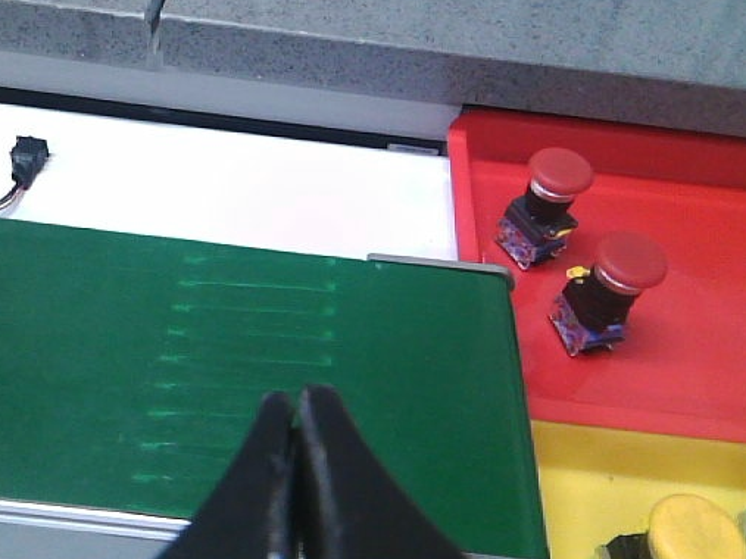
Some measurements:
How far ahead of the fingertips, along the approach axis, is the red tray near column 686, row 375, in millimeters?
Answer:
273 mm.
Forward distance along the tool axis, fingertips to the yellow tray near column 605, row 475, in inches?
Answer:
8.6 in.
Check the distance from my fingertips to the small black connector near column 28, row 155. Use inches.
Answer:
17.5 in.
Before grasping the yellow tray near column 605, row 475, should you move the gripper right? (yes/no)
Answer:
Yes.
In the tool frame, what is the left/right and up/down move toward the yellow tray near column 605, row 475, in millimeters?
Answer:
Right by 164 mm / down by 176 mm.
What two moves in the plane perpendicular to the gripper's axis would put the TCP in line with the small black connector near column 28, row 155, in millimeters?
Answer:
Left by 185 mm / down by 44 mm.
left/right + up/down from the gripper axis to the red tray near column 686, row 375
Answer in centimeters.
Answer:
Right by 23.1 cm / down by 14.9 cm.
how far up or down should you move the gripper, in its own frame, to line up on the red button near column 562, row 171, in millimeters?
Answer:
Down by 36 mm.
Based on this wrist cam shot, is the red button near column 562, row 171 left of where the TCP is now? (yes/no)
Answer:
No.
